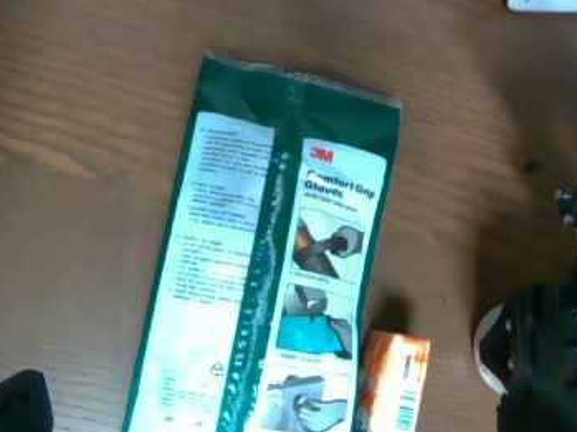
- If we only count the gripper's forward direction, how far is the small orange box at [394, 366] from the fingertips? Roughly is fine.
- 18 centimetres
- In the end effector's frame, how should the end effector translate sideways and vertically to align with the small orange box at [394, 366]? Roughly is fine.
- 7 centimetres to the right; 15 centimetres down
